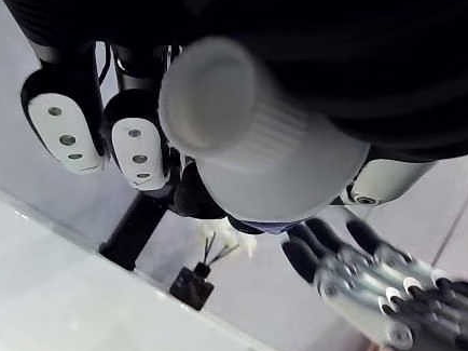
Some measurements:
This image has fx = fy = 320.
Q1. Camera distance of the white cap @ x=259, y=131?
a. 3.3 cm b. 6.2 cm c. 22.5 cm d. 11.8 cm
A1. b

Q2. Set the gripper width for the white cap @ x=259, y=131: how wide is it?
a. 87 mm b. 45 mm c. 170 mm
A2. b

